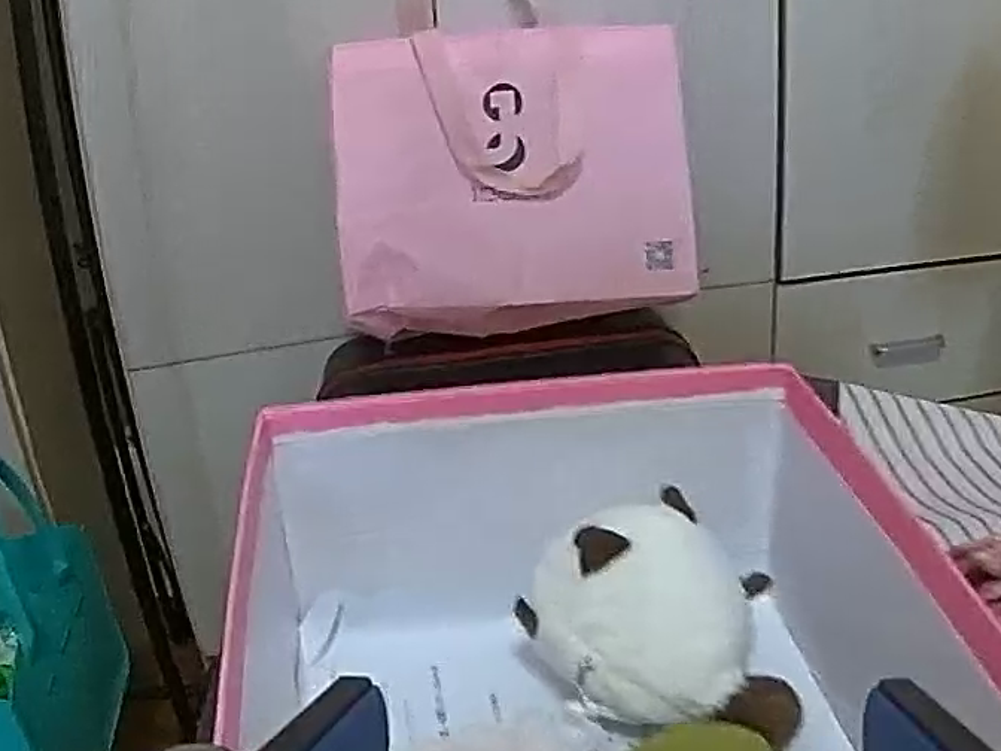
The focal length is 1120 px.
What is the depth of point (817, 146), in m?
1.152
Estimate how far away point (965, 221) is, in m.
1.246
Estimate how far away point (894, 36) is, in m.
1.112
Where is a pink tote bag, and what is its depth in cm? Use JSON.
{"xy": [514, 182], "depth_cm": 95.6}
